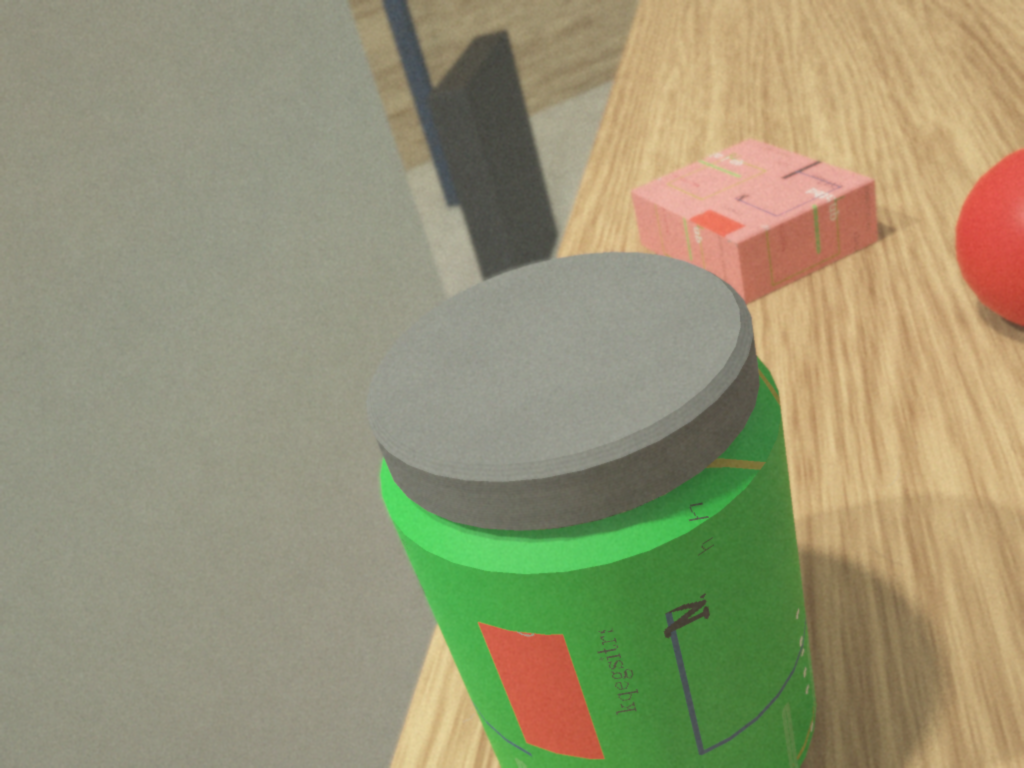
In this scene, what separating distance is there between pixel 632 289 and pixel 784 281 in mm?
225

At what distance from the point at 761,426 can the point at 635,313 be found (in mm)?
32

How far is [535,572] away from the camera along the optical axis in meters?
0.16

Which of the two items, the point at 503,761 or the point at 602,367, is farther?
the point at 503,761

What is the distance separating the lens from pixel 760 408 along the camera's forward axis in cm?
17.2

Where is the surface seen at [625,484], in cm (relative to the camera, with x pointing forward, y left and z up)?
(15.0, -1.9, -1.6)

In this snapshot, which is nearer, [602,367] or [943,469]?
[602,367]

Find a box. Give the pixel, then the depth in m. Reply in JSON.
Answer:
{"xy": [757, 216], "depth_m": 0.385}

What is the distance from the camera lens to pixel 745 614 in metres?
0.17

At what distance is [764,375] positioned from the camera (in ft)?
0.60

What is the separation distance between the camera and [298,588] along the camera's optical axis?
2.485ft

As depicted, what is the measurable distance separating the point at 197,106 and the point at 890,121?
19.08 inches

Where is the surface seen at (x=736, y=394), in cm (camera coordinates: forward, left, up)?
(15.8, -3.9, -0.2)

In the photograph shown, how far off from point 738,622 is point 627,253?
3.16 inches

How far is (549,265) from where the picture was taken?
20.5 cm

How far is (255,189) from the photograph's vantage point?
0.75 metres

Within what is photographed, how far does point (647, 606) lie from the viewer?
0.526ft

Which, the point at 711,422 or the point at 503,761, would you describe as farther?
the point at 503,761
